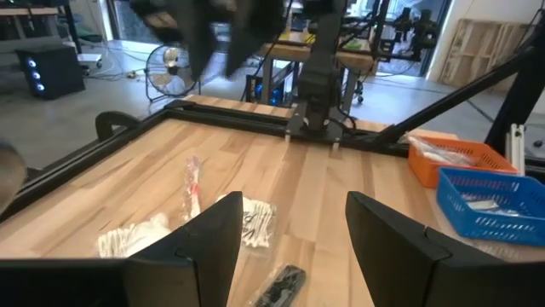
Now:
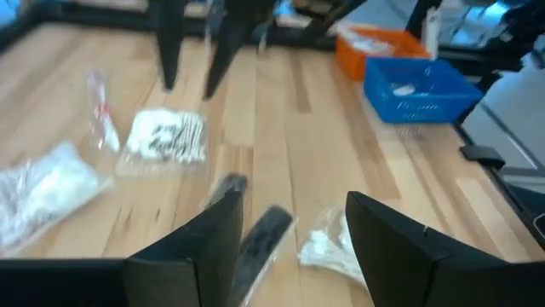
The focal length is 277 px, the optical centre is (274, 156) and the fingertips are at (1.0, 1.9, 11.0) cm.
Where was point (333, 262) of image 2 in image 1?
out of view
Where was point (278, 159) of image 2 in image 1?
[338, 259]
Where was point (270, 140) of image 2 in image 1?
[332, 238]
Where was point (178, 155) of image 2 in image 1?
[246, 238]
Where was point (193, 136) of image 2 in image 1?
[262, 222]
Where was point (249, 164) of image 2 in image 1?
[309, 258]
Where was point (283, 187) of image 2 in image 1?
[341, 293]
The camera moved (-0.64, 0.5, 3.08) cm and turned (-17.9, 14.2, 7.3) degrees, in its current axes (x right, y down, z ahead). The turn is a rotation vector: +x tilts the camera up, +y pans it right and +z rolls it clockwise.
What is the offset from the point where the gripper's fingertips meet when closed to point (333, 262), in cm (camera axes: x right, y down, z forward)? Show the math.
In image 1: out of view, so can't triangulate
Estimated depth ≈ 24.8 cm
Right of the camera = (x - centre x) * depth / focal length = (333 - 274) * 24.8 / 277 = 5.3 cm
Down from the camera = (y - centre y) * depth / focal length = (262 - 156) * 24.8 / 277 = 9.5 cm
Offset = (right, down, depth) - fingertips = (5.3, 9.5, 24.8) - (1.0, 1.9, 11.0) = (4.3, 7.6, 13.8) cm
Between the fingers? no
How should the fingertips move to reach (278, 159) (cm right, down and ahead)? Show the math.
In image 1: (338, 259)
Lens distortion: small
Without the rotation = (338, 259) rotated by (17.9, -14.2, -7.3) degrees = (272, 163)
Parallax in x = 272 - 278 = -6 px, too small to triangulate
Estimated depth ≈ 34.7 cm
Right of the camera = (x - centre x) * depth / focal length = (278 - 274) * 34.7 / 277 = 0.5 cm
Down from the camera = (y - centre y) * depth / focal length = (159 - 156) * 34.7 / 277 = 0.4 cm
Offset = (right, down, depth) - fingertips = (0.5, 0.4, 34.7) - (1.0, 1.9, 11.0) = (-0.5, -1.5, 23.7) cm
Between the fingers? no
